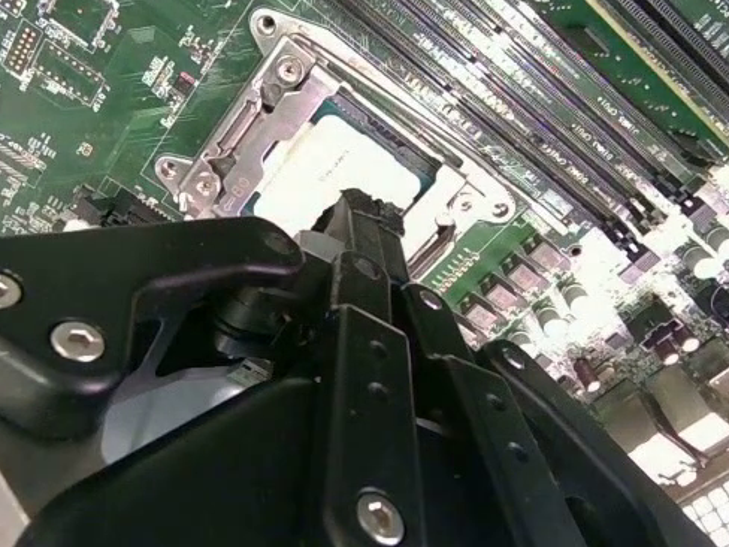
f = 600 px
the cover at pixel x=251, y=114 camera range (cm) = 17.4
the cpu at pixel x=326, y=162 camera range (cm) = 18.1
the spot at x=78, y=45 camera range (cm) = 16.8
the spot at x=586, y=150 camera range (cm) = 18.6
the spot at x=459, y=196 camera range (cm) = 19.0
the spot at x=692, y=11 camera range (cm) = 16.9
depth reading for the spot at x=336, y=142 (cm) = 17.8
